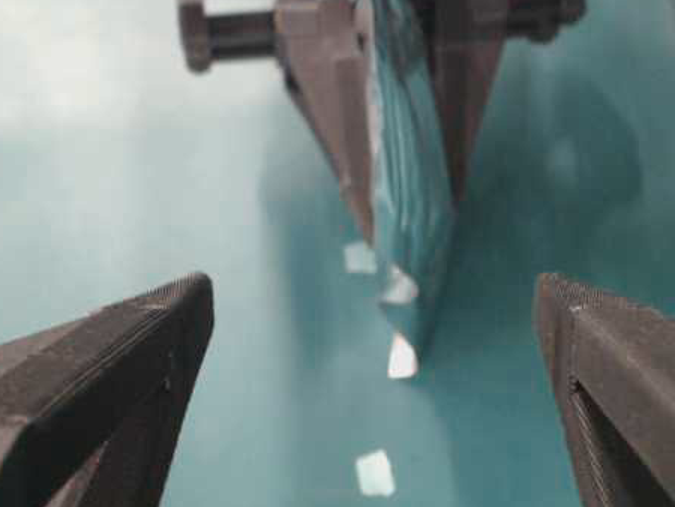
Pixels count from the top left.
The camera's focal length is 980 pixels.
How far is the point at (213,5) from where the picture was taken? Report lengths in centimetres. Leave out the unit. 43.8
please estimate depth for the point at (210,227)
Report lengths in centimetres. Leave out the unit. 39.6
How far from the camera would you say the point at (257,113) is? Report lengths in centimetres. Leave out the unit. 41.5
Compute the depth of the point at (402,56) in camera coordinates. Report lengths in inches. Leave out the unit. 9.9
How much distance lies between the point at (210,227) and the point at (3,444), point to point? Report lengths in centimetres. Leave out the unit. 30.7
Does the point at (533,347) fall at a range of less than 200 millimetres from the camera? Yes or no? no
